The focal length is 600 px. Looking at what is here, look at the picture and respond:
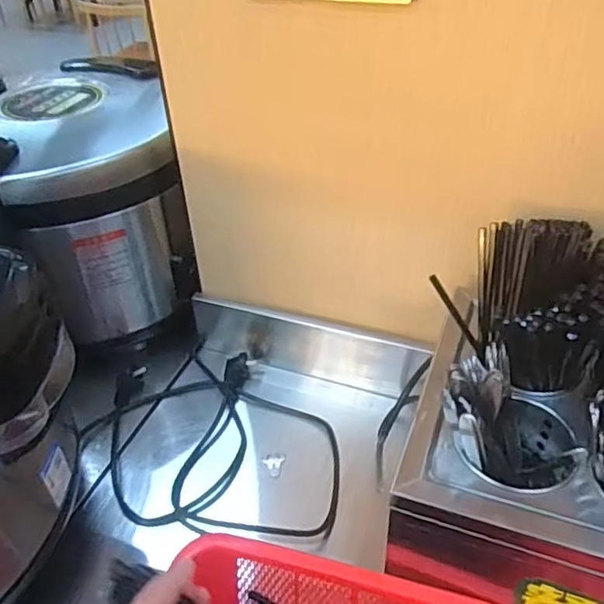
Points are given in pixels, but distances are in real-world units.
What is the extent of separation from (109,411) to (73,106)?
1.418ft

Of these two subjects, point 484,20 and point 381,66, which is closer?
point 484,20

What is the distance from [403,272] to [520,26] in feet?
0.940

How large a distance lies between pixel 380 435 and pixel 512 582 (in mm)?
279

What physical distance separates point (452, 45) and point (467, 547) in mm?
451

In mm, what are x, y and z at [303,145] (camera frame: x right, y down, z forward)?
(2, -178, 685)

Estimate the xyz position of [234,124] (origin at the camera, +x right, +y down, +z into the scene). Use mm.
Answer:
(-78, -206, 701)

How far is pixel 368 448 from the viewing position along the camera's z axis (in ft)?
2.538

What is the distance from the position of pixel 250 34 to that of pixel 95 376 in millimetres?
513

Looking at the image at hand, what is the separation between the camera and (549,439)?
565mm

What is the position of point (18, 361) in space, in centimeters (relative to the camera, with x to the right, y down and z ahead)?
(-24.1, 5.0, 51.2)

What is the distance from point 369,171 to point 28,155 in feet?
2.846

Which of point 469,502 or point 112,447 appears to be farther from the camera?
point 112,447

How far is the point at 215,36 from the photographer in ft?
2.100

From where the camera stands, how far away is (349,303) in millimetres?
787

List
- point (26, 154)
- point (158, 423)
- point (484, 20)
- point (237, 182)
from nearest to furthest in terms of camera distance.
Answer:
point (484, 20)
point (237, 182)
point (158, 423)
point (26, 154)

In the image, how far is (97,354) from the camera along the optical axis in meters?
0.896

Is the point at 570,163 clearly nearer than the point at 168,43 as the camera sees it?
Yes

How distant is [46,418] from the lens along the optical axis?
55.9 cm

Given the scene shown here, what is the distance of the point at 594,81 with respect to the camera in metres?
0.541

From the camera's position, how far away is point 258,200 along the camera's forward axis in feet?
2.487

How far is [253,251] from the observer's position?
2.680ft

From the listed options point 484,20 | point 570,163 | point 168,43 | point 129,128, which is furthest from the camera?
point 129,128
